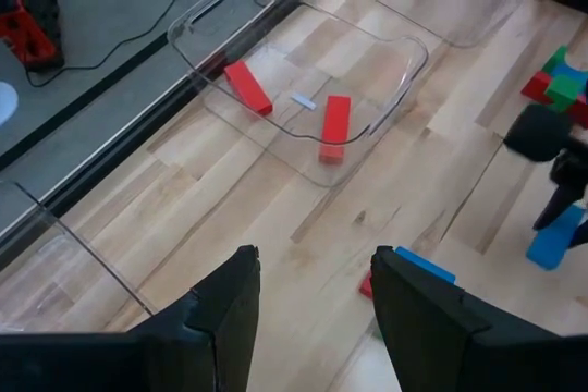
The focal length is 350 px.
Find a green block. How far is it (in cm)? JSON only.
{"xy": [565, 87], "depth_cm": 39.4}
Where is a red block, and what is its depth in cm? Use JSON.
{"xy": [243, 82], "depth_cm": 46.3}
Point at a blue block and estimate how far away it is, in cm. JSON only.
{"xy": [546, 252], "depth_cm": 32.4}
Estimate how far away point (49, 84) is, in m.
1.650
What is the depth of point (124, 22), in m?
1.816
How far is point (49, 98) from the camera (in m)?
1.614
